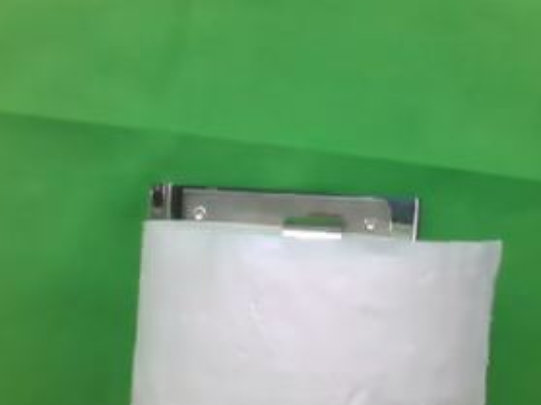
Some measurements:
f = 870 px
**Question:** Tell me if the point at x=270, y=264 is beyond 11 inches from the camera. Write 1 for yes and 0 for no.
**Answer:** 0

**Question:** Which of these is closer to the viewer: the point at x=509, y=334 or the point at x=351, y=390?
**Answer:** point at x=351, y=390

**Question:** From the camera, how far is the point at x=377, y=374? [inches] Leave out the unit.
**Answer:** 8.8

**Question:** what depth is the point at x=348, y=396 at
[inches] Leave out the unit.
**Answer:** 8.8

**Question:** Report the depth value at the point at x=437, y=208. [inches] Leave out the unit.
**Answer:** 13.1

**Question:** The point at x=14, y=41 — depth? [inches] Leave out the unit.
**Answer:** 13.1

**Question:** dist the point at x=377, y=374 to the point at x=270, y=264? [inches] Leave out the unit.
**Answer:** 1.5

